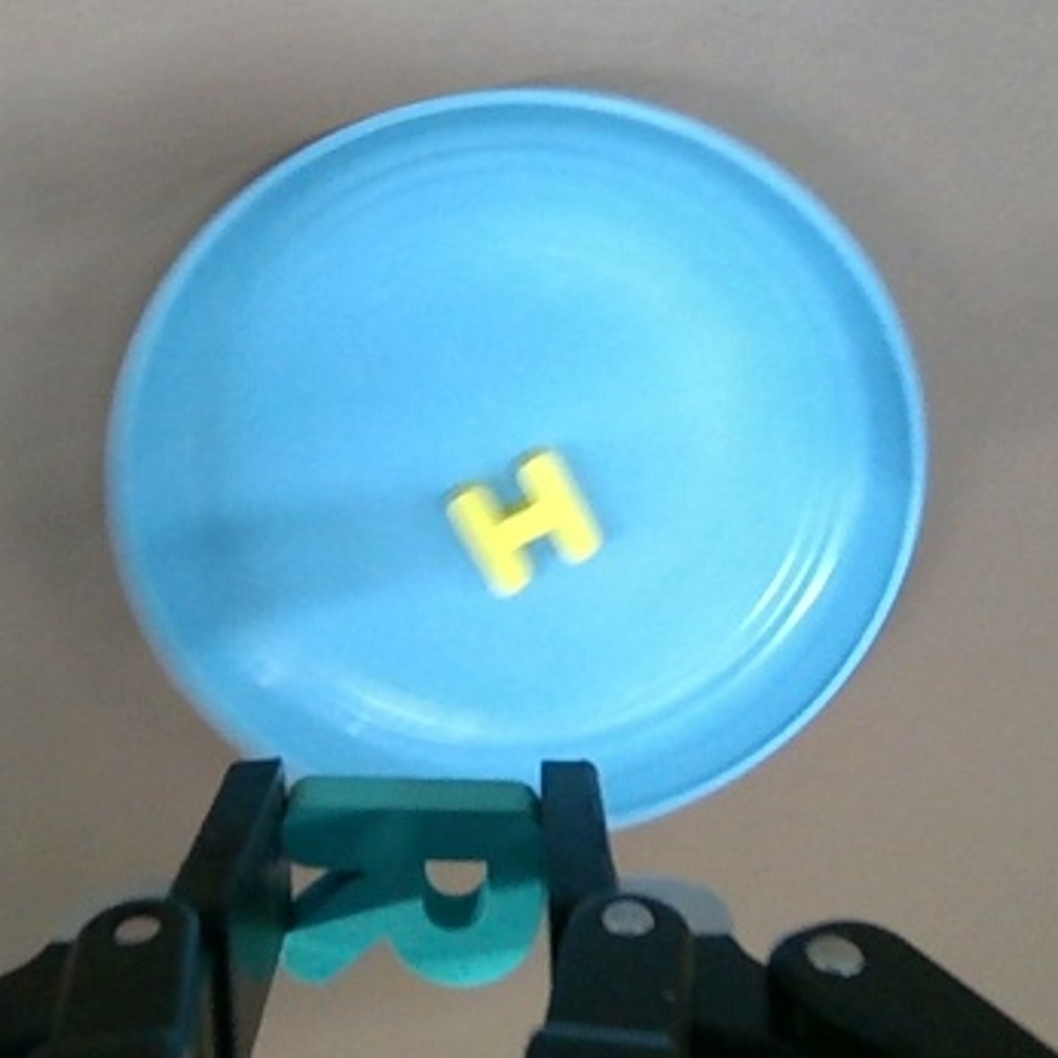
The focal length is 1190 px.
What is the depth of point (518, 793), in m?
0.153
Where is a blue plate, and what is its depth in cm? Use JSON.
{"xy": [478, 282], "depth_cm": 29.0}
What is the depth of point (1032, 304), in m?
0.302
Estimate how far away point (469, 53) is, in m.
0.280
